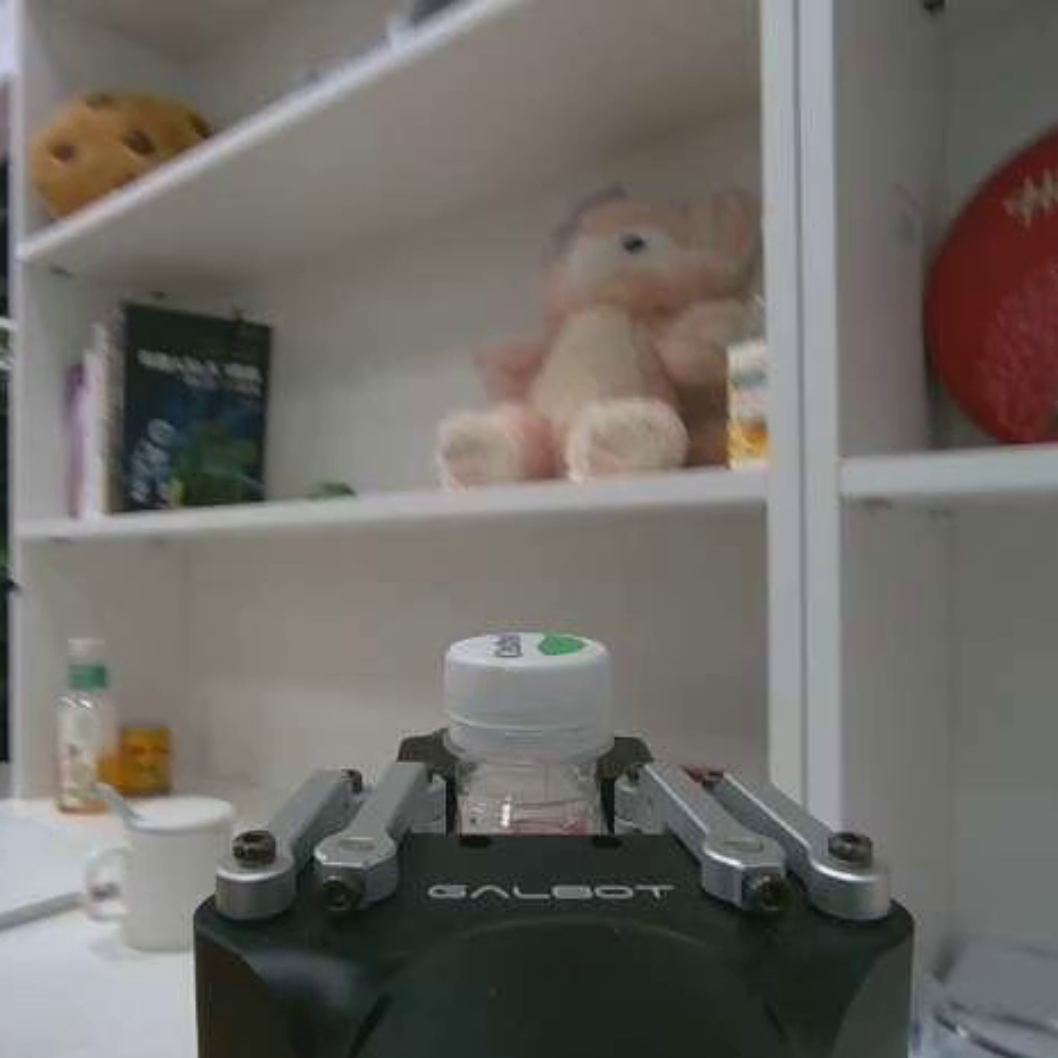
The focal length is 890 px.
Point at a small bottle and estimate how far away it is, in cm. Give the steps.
Location: (85, 711)
Endpoints: (87, 640), (87, 811)
Apparent size = 811 − 640 = 171 px
True size ≈ 20.0 cm
Depth = focal length × true size ÷ apparent size = 890 × 20.0 ÷ 171 = 104.1 cm
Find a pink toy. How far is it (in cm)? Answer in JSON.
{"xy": [601, 374], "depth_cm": 68.8}
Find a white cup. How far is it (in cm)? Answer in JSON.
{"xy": [164, 865], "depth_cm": 67.7}
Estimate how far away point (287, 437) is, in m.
1.141
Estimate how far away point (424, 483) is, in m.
0.980
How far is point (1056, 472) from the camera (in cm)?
39.5
